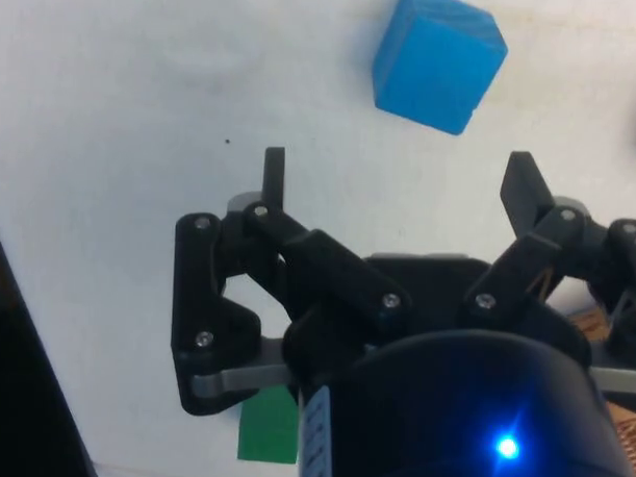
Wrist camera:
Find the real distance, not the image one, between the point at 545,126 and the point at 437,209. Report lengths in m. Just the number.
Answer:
0.084
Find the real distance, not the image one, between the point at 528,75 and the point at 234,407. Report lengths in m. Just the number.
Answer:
0.371
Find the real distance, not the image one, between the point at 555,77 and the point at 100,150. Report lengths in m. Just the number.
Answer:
0.276
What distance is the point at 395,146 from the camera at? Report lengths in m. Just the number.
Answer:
0.392
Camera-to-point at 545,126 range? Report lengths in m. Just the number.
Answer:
0.379
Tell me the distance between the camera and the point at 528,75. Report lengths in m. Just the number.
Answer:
0.360
